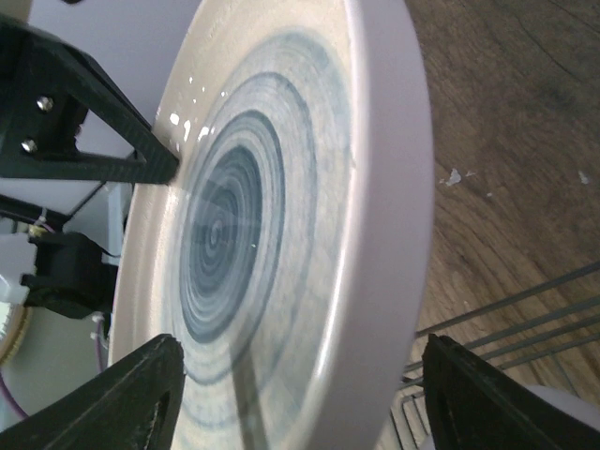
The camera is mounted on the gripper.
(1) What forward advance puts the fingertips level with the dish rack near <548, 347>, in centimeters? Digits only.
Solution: 10.9
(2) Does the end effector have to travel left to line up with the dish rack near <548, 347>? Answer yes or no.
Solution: no
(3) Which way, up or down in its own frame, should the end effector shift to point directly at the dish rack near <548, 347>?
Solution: down
